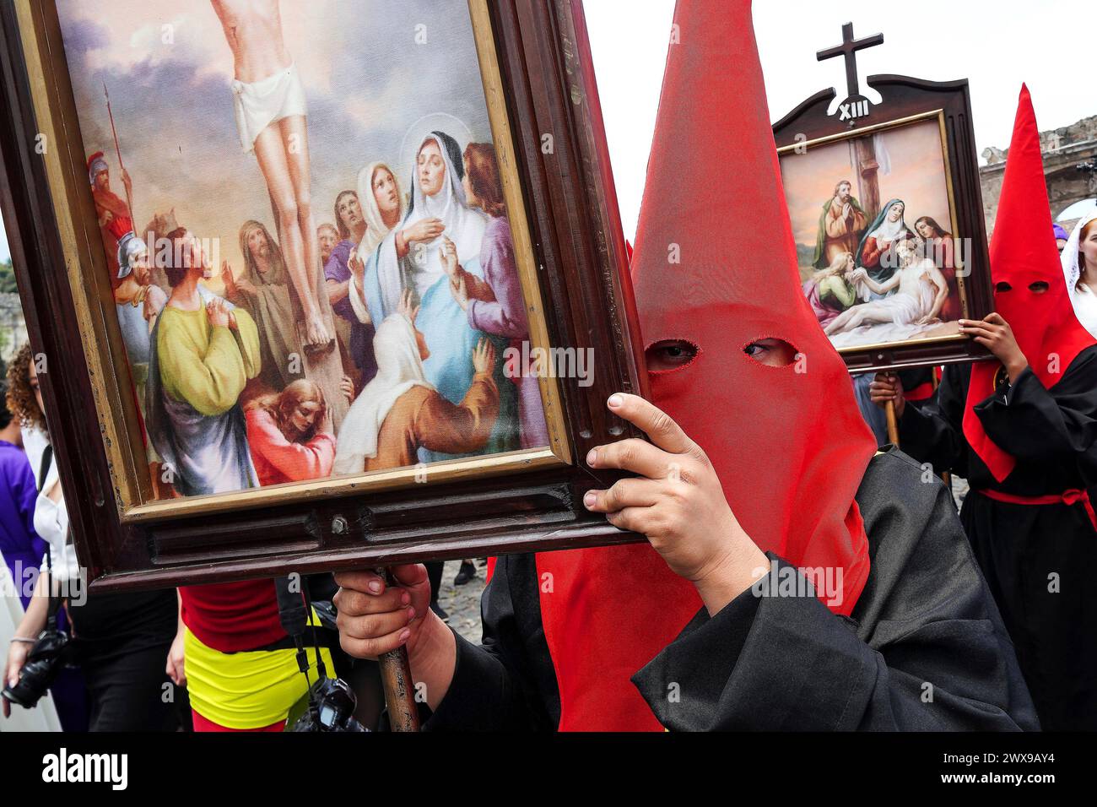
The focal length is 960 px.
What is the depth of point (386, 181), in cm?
94.3
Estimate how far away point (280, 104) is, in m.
0.962
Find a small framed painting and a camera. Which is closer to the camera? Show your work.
Small framed painting: at (888, 229), depth ~ 226.7 cm
Camera: at (329, 708), depth ~ 132.0 cm
Comparison: 132.0 < 226.7
Closer: camera
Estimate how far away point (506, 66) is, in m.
0.882
